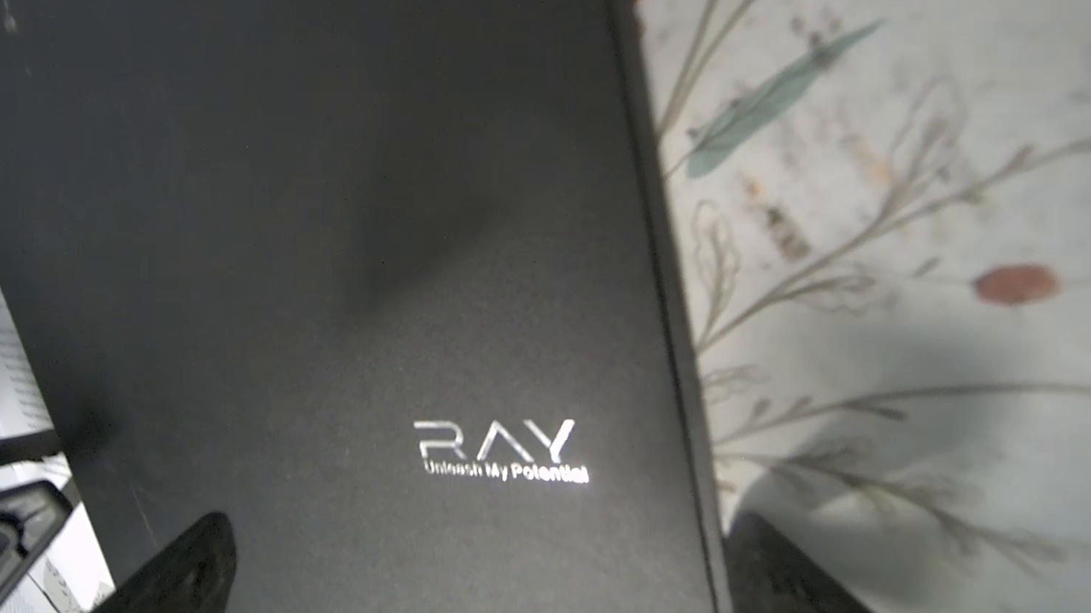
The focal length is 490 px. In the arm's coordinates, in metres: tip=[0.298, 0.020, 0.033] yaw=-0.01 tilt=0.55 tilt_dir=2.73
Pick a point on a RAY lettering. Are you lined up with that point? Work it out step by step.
RAY lettering: pixel (492, 441)
Going straight down, the gripper lands at: (518, 479)
Error right in the image ~ -0.007 m
Error up in the image ~ 0.008 m
Image right, in the arm's axes = (cos(yaw), sin(yaw)) = (cos(-0.01), sin(-0.01)) = (1.000, -0.010)
Image up, in the arm's axes = (-sin(yaw), cos(yaw)) = (0.010, 1.000)
Move = error right * image right + error up * image up = -0.007 * (1.000, -0.010) + 0.008 * (0.010, 1.000) = (-0.007, 0.008) m
Goal = tip + move = (0.298, 0.020) + (-0.007, 0.008) = (0.291, 0.028) m
Length of the move = sqrt((-0.007)**2 + 0.008**2) = 0.011 m
Lined up (within 0.02 m)? 0.011 < 0.02, so yes
